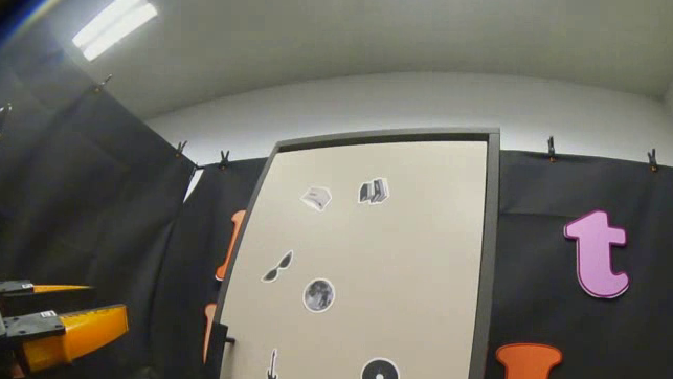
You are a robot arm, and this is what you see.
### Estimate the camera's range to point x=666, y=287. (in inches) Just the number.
22.6

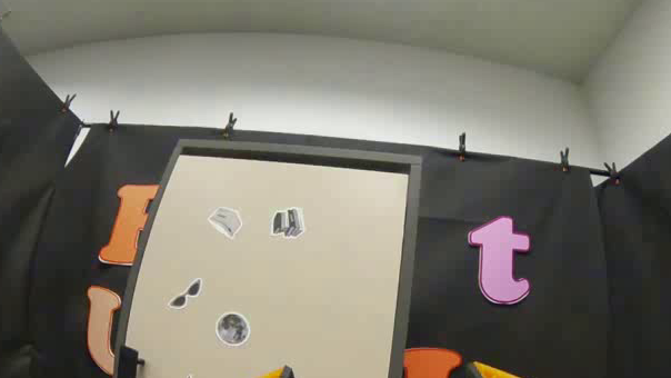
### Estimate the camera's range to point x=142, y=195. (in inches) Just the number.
40.8

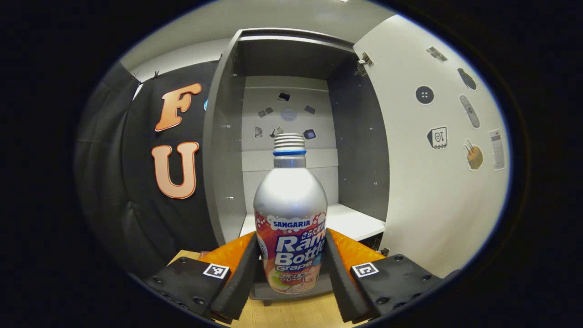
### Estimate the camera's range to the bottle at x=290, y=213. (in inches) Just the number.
3.6

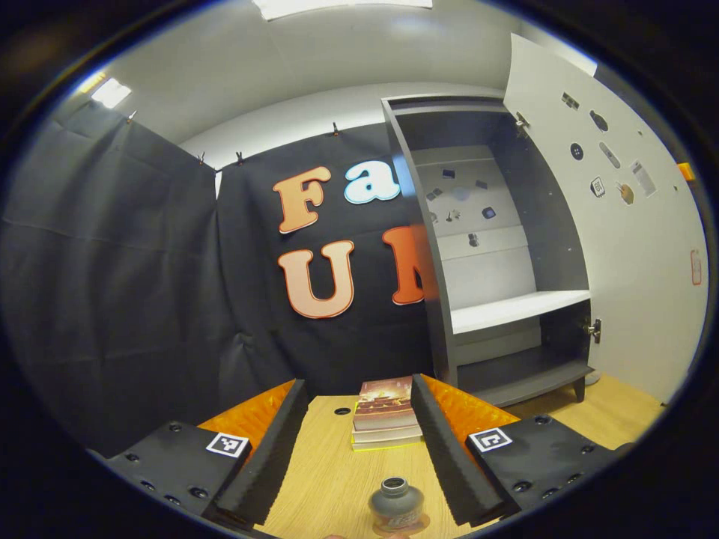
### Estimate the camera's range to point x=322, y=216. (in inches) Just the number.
36.0

